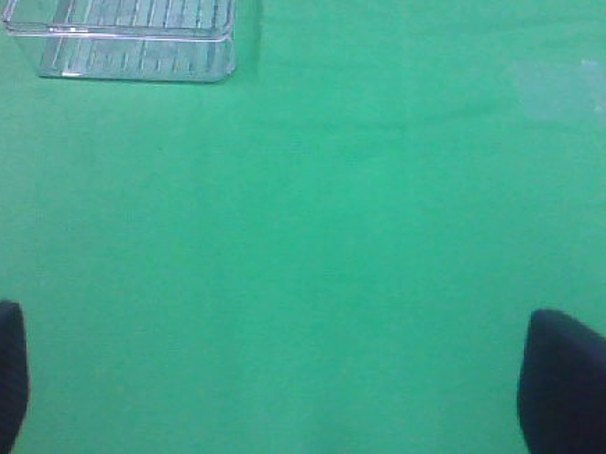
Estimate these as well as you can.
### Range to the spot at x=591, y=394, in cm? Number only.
10.4

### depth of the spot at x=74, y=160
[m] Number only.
0.391

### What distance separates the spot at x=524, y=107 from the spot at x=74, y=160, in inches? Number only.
10.5

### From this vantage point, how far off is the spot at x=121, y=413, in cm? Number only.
32.2

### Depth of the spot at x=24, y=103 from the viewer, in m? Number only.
0.411

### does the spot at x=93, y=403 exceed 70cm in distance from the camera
No

